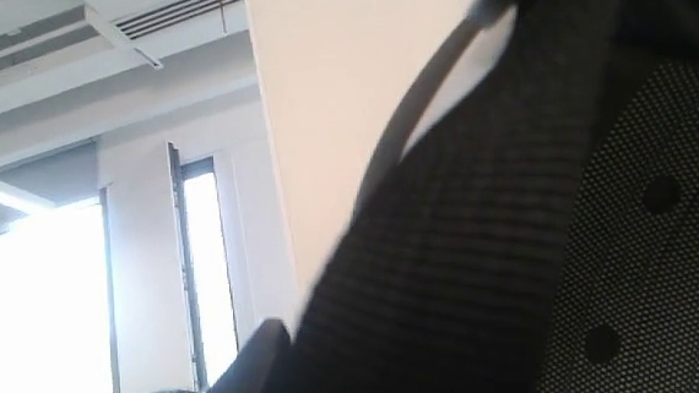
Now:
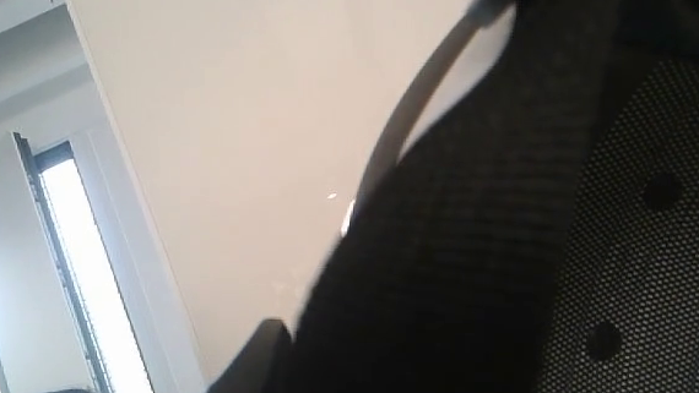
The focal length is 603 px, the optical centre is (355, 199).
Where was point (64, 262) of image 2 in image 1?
[189, 267]
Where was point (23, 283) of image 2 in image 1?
[150, 279]
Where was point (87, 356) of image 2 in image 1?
[193, 359]
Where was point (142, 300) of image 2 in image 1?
[250, 316]
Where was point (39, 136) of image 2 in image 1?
[189, 148]
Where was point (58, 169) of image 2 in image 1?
[198, 181]
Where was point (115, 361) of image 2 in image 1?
[216, 370]
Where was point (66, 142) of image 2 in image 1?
[210, 157]
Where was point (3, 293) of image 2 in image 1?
[131, 285]
